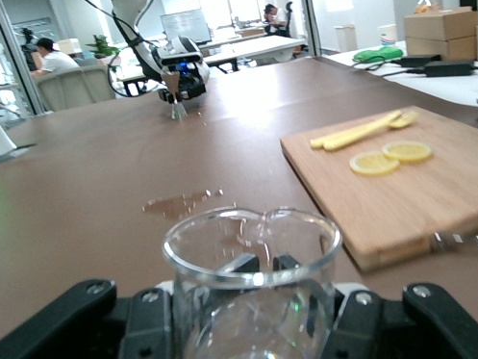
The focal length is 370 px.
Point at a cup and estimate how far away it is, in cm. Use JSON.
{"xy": [255, 292], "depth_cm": 10.0}
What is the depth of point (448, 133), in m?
0.491
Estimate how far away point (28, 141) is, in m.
1.016
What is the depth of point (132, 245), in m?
0.400
